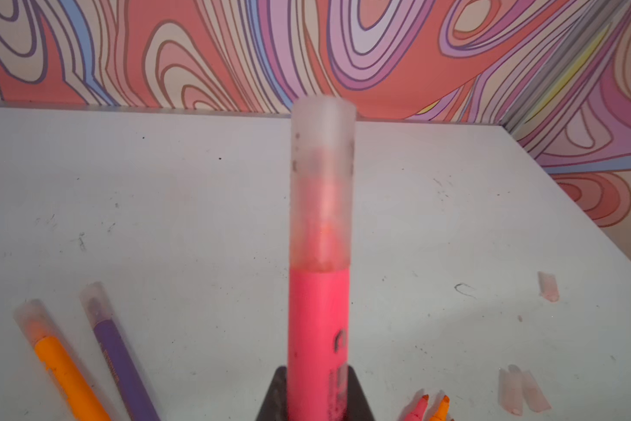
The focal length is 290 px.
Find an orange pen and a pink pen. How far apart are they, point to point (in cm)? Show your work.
Orange pen: pixel (33, 319), depth ≈ 23.8 cm
Pink pen: pixel (323, 116), depth ≈ 6.2 cm
Gap across the image ≈ 25.0 cm
Depth gap = 23.8 - 6.2 = 17.6 cm
Straight-line distance = sqrt(gap across the image^2 + depth gap^2) = sqrt(25.0^2 + 17.6^2) = 30.6 cm
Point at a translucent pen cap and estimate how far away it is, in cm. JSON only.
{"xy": [93, 298], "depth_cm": 25.9}
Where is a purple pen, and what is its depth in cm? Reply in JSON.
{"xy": [142, 413], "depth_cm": 21.9}
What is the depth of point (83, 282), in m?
0.27
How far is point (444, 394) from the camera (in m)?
0.29
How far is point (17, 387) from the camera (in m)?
0.22
